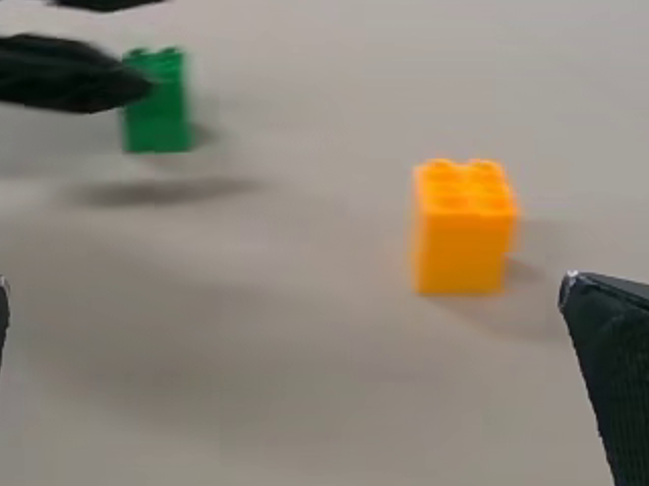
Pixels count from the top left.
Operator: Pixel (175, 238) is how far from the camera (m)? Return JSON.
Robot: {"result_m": 0.312}
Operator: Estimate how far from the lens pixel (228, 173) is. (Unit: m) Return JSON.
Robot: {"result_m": 0.353}
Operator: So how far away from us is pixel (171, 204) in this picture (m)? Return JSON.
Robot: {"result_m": 0.332}
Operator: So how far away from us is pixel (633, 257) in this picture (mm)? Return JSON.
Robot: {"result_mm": 319}
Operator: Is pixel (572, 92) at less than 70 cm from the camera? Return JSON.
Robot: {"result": true}
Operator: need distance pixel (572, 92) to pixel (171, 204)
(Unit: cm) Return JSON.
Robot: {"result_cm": 22.4}
